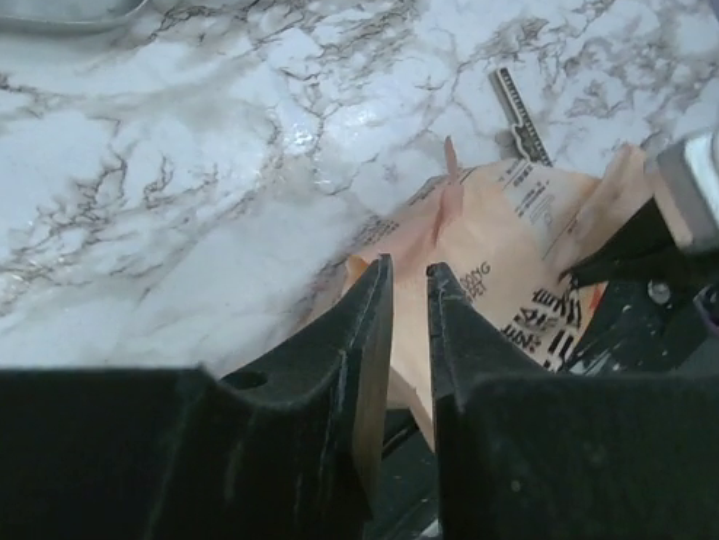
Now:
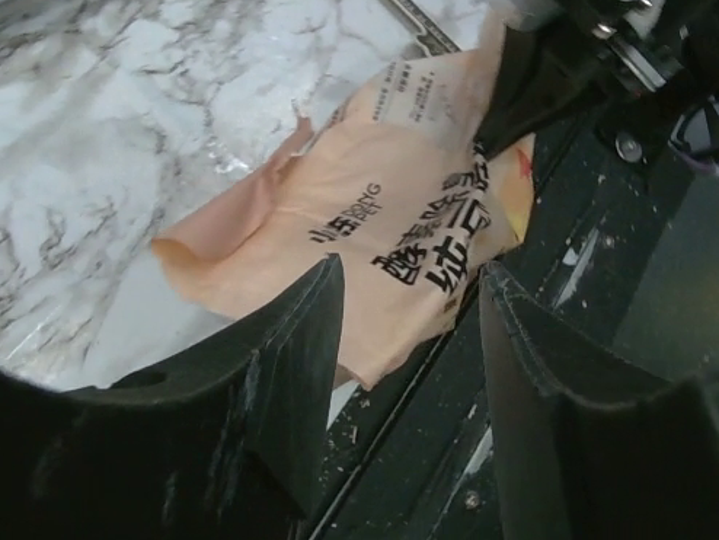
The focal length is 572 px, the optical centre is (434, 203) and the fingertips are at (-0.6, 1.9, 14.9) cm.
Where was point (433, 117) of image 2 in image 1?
[533, 218]
